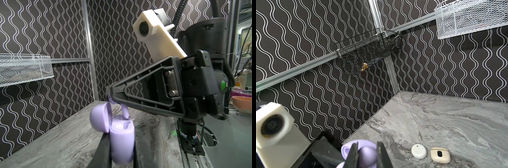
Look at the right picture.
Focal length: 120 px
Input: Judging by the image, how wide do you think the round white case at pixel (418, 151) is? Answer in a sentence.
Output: I'd put it at 50 mm.
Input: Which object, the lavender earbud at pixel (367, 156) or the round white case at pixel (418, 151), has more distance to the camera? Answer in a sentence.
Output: The round white case lies farther out.
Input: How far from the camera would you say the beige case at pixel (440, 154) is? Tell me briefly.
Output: Estimated at 368 mm.
